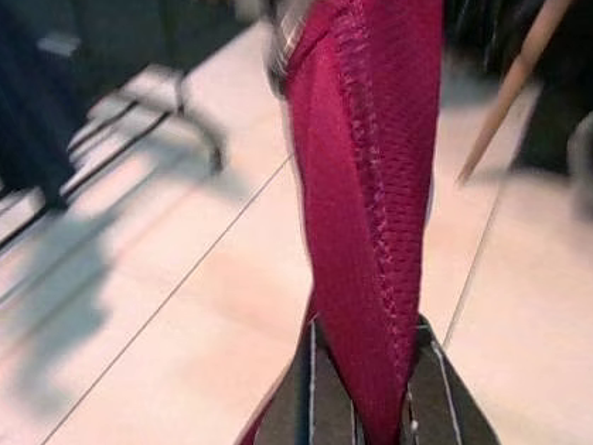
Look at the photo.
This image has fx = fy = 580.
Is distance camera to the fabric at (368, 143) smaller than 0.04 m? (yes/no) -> no
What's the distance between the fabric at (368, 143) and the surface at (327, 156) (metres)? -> 0.006 m
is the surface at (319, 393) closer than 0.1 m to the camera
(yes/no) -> yes
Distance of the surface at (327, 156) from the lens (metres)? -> 0.085 m
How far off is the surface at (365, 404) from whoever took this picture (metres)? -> 0.073 m
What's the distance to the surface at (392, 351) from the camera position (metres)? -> 0.073 m
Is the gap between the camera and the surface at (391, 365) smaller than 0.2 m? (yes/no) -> yes
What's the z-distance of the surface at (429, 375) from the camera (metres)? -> 0.075 m
